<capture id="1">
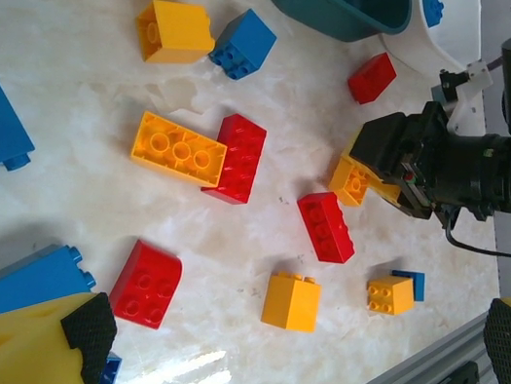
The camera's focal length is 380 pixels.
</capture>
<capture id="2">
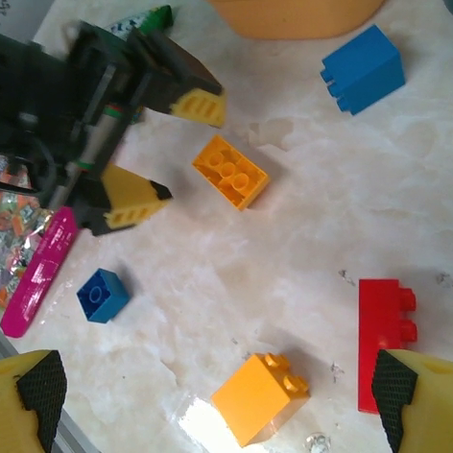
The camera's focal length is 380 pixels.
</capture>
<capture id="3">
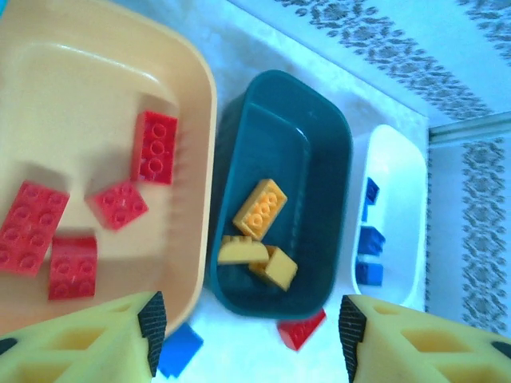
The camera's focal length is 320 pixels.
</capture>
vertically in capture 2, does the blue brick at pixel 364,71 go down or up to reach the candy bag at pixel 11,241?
down
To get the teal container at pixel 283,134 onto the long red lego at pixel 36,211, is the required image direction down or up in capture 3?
down
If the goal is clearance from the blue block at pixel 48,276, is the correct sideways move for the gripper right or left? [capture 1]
right
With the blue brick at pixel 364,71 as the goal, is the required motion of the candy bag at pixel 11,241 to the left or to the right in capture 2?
right
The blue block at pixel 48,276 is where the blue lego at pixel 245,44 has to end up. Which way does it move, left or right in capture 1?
left
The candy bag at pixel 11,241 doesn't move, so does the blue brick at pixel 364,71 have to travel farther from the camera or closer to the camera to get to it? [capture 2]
farther
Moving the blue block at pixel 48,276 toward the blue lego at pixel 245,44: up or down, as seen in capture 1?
up
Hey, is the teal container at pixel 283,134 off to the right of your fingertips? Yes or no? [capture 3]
yes
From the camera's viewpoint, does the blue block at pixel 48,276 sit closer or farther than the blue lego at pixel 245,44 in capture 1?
closer
